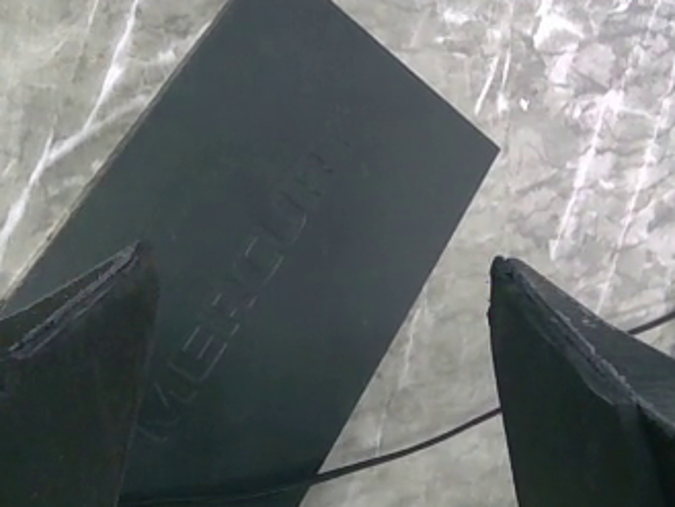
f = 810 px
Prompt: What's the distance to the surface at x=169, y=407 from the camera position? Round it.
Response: 22 centimeters

